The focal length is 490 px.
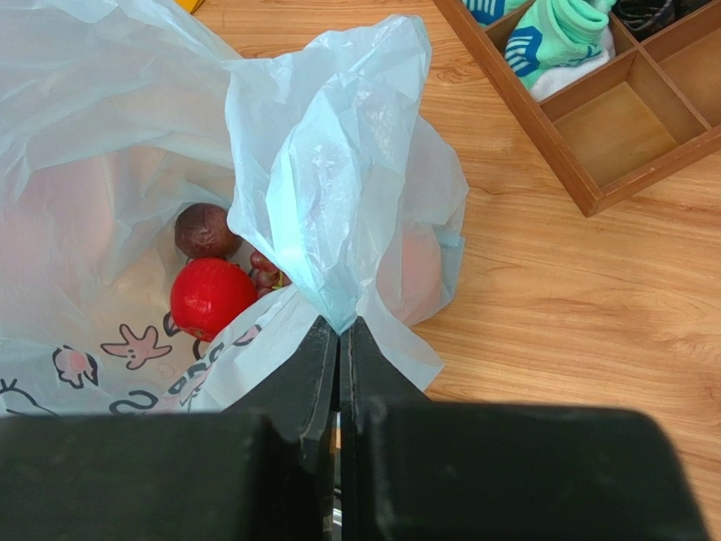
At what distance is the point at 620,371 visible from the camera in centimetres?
37.8

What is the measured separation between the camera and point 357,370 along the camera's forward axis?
0.10 m

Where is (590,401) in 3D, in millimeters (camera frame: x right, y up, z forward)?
(177, -101, 379)

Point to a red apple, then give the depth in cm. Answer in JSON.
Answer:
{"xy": [206, 296], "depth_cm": 40.9}

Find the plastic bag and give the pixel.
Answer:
(32, 170)

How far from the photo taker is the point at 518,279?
411 mm

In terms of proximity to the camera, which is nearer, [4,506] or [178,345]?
[4,506]

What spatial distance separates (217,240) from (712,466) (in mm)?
423

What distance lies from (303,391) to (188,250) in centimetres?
38.7

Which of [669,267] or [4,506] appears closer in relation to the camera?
[4,506]

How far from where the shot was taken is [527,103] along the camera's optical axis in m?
0.39

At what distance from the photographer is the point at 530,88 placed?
405 millimetres

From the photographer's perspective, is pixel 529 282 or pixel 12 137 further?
pixel 529 282

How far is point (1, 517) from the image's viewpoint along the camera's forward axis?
0.096 ft

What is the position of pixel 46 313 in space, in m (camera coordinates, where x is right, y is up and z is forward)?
(-0.234, -0.032, 0.348)

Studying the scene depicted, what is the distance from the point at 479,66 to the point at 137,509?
1.594 feet

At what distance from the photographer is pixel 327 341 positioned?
0.12 meters

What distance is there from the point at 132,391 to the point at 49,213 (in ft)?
0.50

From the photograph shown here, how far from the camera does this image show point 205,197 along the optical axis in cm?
44.9

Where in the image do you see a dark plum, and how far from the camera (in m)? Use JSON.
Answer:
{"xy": [205, 230], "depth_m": 0.434}
